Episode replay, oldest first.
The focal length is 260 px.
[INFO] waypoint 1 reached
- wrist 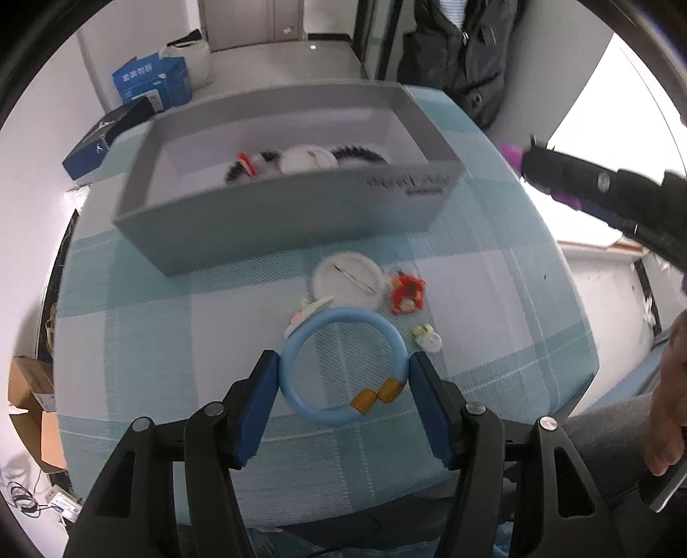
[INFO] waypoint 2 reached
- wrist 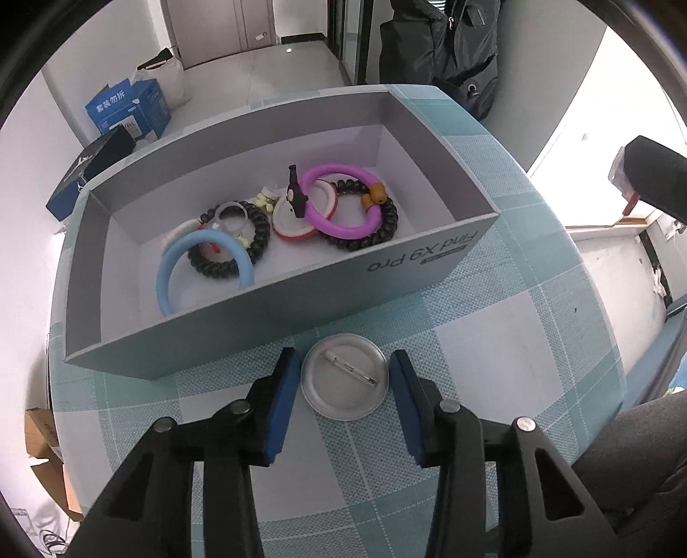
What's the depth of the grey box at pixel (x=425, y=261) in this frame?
~0.100 m
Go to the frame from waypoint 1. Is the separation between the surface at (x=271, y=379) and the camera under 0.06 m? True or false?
false
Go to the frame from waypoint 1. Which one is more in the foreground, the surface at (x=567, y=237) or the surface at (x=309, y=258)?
the surface at (x=309, y=258)
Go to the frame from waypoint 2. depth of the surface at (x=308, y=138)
~0.132 m
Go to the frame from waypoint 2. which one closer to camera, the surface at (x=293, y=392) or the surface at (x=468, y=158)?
the surface at (x=293, y=392)
